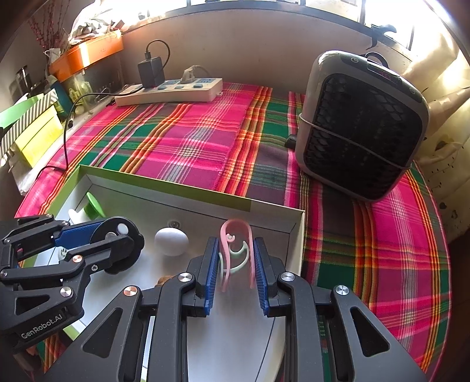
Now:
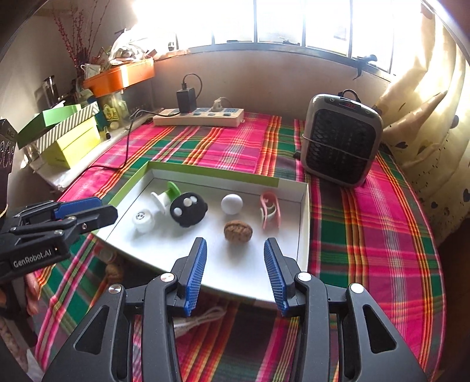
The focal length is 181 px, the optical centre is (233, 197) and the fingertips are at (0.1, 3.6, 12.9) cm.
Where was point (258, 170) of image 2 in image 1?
[227, 169]
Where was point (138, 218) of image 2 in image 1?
[62, 253]
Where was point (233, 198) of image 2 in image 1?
[171, 234]
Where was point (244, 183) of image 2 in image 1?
[199, 202]
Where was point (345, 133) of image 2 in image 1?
[372, 119]
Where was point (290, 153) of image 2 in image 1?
[280, 139]
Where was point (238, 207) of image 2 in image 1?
[180, 248]
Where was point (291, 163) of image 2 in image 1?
[280, 157]
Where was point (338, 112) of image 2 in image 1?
[364, 82]
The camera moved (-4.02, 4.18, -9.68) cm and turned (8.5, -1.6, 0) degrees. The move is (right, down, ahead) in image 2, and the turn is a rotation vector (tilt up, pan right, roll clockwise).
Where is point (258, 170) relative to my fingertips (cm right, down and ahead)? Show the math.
In image 1: (227, 169)
Lens distortion: small
Corrected for the turn = (227, 169) rotated by (-8.5, 1.6, 0) degrees = (232, 196)
Shift in x = 232 - 258 = -26 px
Pixels from centre = 232 - 233 = -1 px
Depth = (focal length * move right - pixels from centre * move ahead) / shift = (181 * (-4.02) - (-1) * (-9.68)) / (-26) = (-727.62 - 9.68) / (-26) = -737.3 / (-26) = 28.4 cm
Right of the camera = (x - centre x) * depth / focal length = (258 - 233) * 28.4 / 181 = 3.9 cm
Down from the camera = (y - centre y) * depth / focal length = (170 - 197) * 28.4 / 181 = -4.2 cm
Offset = (right, down, depth) - fingertips = (3.9, -4.2, 28.4) - (0.1, 3.6, 12.9) = (3.8, -7.8, 15.5) cm
Is that point where the fingertips would close? no
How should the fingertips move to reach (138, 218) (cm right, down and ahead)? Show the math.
In image 1: (62, 253)
Lens distortion: too large to triangulate
Depth ≈ 19.8 cm
Right of the camera ≈ -11.6 cm
Down from the camera ≈ 2.5 cm
Offset = (right, down, depth) - fingertips = (-11.6, 2.5, 19.8) - (0.1, 3.6, 12.9) = (-11.7, -1.1, 6.9) cm
Is that point where the fingertips would close? no
